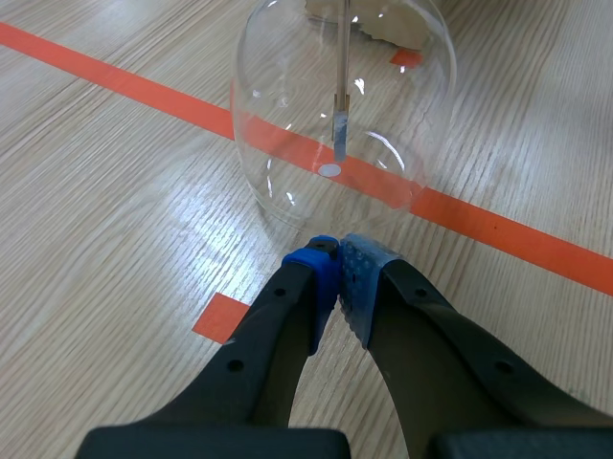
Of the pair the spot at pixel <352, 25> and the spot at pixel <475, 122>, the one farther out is the spot at pixel <352, 25>.
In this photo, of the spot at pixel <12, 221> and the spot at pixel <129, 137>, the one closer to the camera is the spot at pixel <12, 221>.
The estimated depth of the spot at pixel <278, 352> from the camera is 87 millimeters.
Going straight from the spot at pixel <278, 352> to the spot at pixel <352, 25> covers 255 millimeters.
